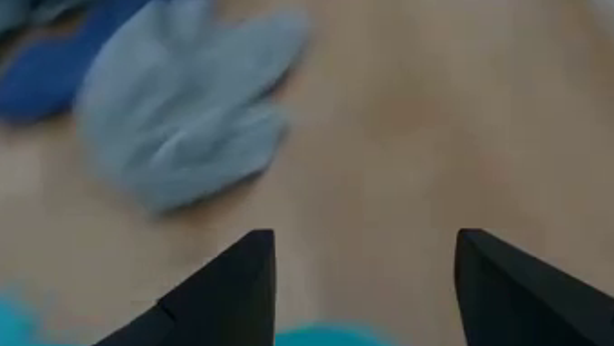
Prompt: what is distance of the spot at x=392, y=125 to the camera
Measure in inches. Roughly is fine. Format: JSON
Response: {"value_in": 13}

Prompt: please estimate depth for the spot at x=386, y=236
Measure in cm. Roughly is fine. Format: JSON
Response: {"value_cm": 29}

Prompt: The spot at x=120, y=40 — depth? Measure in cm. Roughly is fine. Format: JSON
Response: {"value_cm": 34}

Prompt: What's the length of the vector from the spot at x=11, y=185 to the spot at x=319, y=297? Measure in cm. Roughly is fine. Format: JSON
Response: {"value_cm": 19}

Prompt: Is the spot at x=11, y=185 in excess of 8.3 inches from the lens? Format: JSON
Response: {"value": true}

